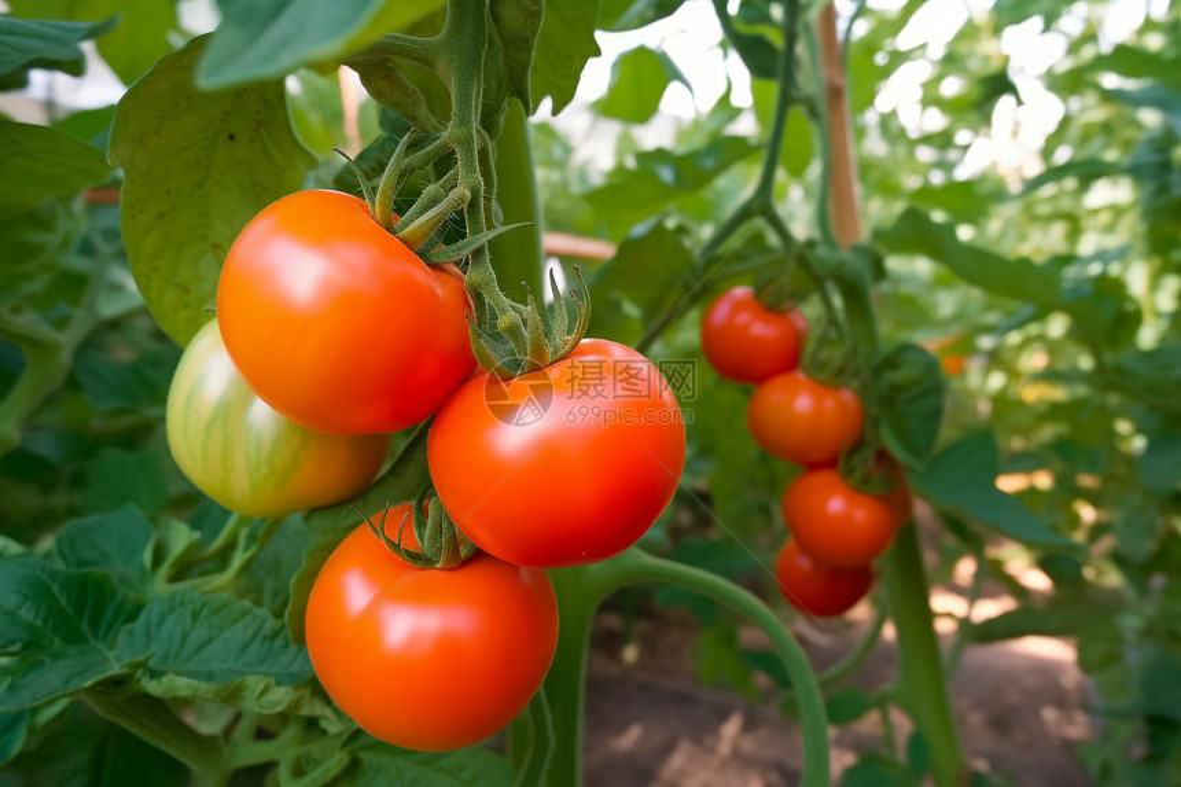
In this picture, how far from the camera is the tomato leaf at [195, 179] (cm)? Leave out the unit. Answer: 32.0
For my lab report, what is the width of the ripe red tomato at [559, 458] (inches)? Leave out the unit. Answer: 2.4
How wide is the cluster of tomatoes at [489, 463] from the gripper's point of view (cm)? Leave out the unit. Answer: 12.9
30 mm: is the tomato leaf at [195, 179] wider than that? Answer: yep
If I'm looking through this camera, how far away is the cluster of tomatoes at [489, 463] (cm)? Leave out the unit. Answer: 24.0
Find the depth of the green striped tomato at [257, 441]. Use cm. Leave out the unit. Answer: 30.4
